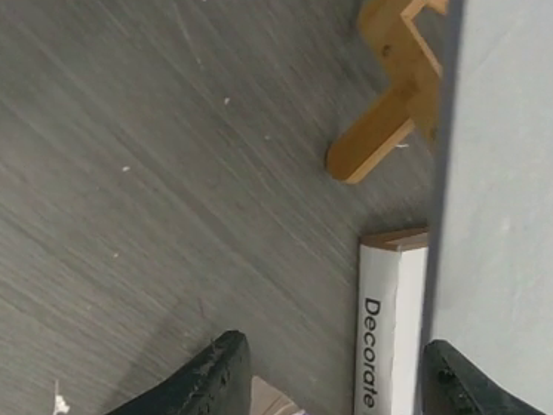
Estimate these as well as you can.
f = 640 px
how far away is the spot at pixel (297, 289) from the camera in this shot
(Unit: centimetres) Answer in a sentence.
The depth of the spot at pixel (297, 289) is 43.5 cm.
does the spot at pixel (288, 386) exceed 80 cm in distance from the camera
nope
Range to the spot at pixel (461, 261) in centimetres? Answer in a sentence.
The spot at pixel (461, 261) appears at a camera distance of 14.8 cm.
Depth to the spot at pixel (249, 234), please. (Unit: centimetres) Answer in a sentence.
From where the picture was taken, the spot at pixel (249, 234) is about 40.2 cm away.
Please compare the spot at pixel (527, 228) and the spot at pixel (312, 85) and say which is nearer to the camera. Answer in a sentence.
Between the spot at pixel (312, 85) and the spot at pixel (527, 228), the nearer to the camera turns out to be the spot at pixel (527, 228).
